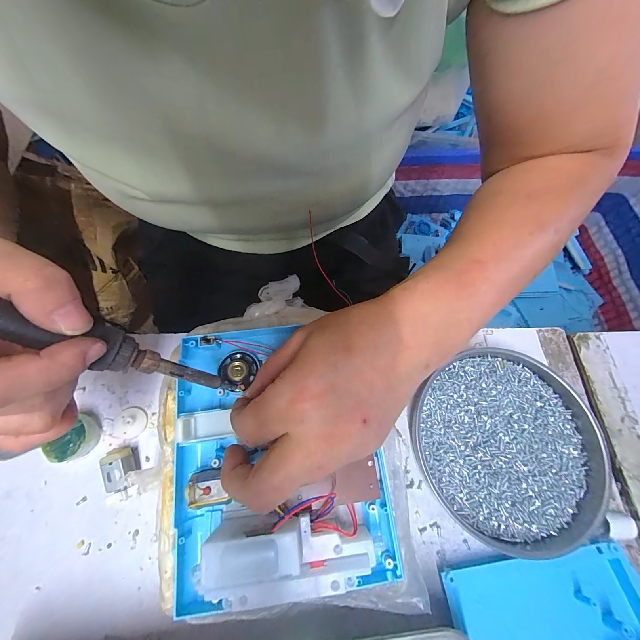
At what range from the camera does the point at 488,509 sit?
20.4 cm

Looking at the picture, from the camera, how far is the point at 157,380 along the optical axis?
0.24 meters

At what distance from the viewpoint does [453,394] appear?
23.4 centimetres

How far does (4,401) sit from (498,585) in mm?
298

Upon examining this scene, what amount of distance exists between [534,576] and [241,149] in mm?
343

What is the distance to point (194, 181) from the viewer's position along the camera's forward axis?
18.1 centimetres

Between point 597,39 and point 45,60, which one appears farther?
point 597,39

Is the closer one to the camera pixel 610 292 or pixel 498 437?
pixel 498 437

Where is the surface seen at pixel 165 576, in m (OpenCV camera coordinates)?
(-0.091, 0.150, 0.165)

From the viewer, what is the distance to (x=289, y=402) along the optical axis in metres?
0.13

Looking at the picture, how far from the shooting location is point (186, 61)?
0.452 ft

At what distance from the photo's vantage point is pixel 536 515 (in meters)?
0.20

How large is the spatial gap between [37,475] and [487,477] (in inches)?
13.38

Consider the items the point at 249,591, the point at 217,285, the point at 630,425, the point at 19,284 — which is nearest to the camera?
the point at 19,284

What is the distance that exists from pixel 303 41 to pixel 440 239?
31.72 inches

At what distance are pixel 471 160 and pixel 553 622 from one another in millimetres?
859

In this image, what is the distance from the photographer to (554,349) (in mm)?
260

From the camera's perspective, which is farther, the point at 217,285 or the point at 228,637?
the point at 217,285

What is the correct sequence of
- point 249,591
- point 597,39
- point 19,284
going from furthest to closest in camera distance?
point 597,39 → point 249,591 → point 19,284

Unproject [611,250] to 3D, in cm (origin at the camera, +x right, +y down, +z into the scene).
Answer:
(90.1, -21.4, 87.4)

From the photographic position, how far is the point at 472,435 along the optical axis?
22.7 centimetres

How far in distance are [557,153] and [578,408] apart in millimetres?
193

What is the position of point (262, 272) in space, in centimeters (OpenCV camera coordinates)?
(-7.6, -6.3, 37.4)
